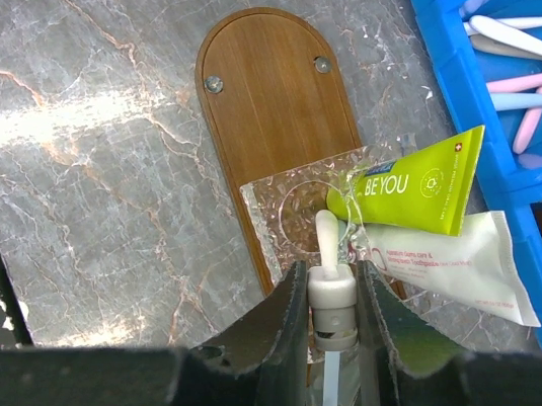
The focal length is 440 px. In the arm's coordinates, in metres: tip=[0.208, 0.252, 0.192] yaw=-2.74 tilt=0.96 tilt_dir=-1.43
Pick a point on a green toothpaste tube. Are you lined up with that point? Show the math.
Green toothpaste tube: at (417, 186)
Going straight down, the gripper lands at: (278, 254)
Error right in the picture ≈ 0.053 m
Error up in the picture ≈ 0.033 m
Picture right, in the arm's axes = (cos(yaw), sin(yaw)) = (cos(-2.74), sin(-2.74)) = (-0.920, -0.391)
Picture up, in the arm's axes = (-sin(yaw), cos(yaw)) = (0.391, -0.920)
Move = error right × picture right + error up × picture up = 0.053 × (-0.920, -0.391) + 0.033 × (0.391, -0.920) = (-0.036, -0.051) m
Target = tip + move = (0.208, 0.252) + (-0.036, -0.051) = (0.172, 0.201) m
Distance to move = √((-0.036)² + (-0.051)²) = 0.062 m
Lined up (within 0.02 m)? 0.062 ≥ 0.02, so no
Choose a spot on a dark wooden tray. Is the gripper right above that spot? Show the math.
Dark wooden tray: at (267, 106)
Going straight down, the gripper lands at: (278, 254)
Error right in the picture ≈ 0.007 m, after correcting for the viewing angle (in raw pixels, the point is left of the landing spot)
Error up in the picture ≈ 0.098 m
Picture right, in the arm's axes = (cos(yaw), sin(yaw)) = (cos(-2.74), sin(-2.74)) = (-0.920, -0.391)
Picture up, in the arm's axes = (-sin(yaw), cos(yaw)) = (0.391, -0.920)
Move = error right × picture right + error up × picture up = 0.007 × (-0.920, -0.391) + 0.098 × (0.391, -0.920) = (0.032, -0.093) m
Target = tip + move = (0.208, 0.252) + (0.032, -0.093) = (0.240, 0.159) m
Distance to move = √(0.032² + (-0.093)²) = 0.098 m
Lined up (within 0.02 m)? 0.098 ≥ 0.02, so no
